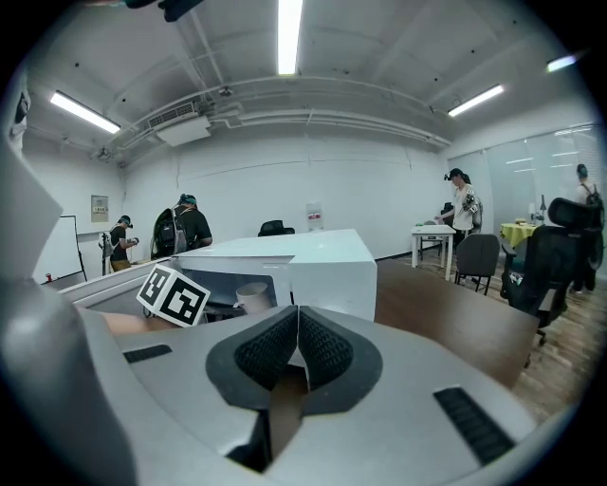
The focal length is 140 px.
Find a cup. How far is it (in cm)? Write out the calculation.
Position in the image: (252, 297)
Edges: (238, 301), (267, 294)
Apparent size = sqrt((267 - 238)^2 + (301 - 294)^2) = 30 px
Real size ≈ 7.0 cm
Depth = focal length * real size / apparent size = 140 * 7.0 / 30 = 32.7 cm
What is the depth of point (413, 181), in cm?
271.8
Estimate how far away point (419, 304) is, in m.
0.378
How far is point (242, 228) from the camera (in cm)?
242.6
